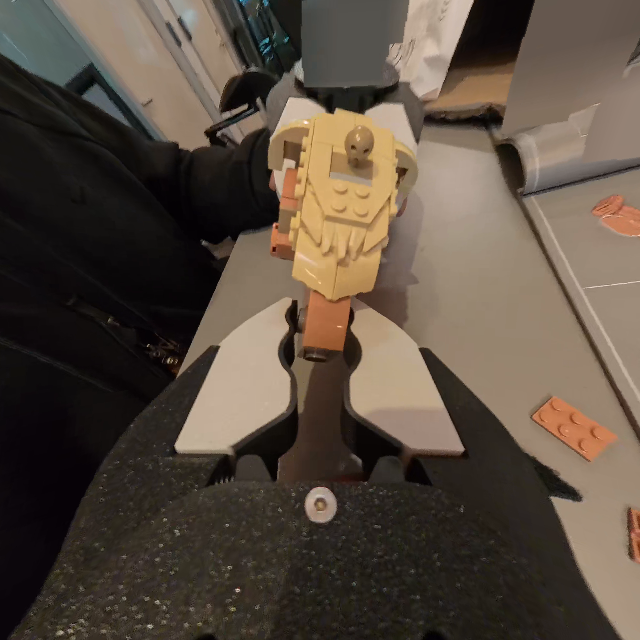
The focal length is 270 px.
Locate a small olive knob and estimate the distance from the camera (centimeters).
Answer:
[359, 142], 9.1 centimeters

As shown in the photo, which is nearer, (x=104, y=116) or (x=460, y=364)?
(x=460, y=364)

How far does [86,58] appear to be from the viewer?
177.2 centimetres

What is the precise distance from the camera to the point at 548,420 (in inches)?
4.96

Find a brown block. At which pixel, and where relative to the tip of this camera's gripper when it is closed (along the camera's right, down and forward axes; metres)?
(325,325), offset (0.002, 0.012, -0.040)

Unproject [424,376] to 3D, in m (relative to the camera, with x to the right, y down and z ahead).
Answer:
(0.032, 0.018, 0.083)

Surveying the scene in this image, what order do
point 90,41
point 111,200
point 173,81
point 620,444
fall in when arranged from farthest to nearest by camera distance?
point 173,81 → point 90,41 → point 111,200 → point 620,444

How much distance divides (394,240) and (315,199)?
16.6cm

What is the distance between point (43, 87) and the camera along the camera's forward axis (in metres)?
0.236

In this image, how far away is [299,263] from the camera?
97 millimetres

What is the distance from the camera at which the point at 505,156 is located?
0.247 m

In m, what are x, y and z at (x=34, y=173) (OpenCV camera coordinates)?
(-0.211, -0.108, 0.198)

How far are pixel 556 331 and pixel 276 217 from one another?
0.962 ft

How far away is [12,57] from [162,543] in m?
2.994

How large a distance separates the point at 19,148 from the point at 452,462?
0.321 m

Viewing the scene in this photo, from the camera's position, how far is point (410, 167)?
0.392ft

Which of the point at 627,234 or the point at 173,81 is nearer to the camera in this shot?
the point at 627,234

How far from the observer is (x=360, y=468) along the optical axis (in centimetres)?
15.0

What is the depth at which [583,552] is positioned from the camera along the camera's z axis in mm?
103
